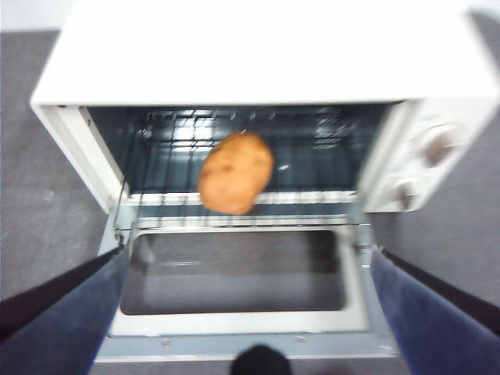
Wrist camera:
**Compute the distance from the fingertips to the brown potato. No need to be exact. Answer in a sentence.**
The separation between the fingertips and the brown potato measures 19 cm.

**What move in the plane normal to the approach direction makes the tool tip face the oven head-on? No need to be exact. Answer in a sentence.**
The horizontal and vertical correction to target the oven is 6 cm left and 16 cm down.

**What forward advance puts the fingertips level with the oven? No need to be exact. Answer in a sentence.**
The forward distance from the fingertips along the gripper's axis to the oven is 22 cm.

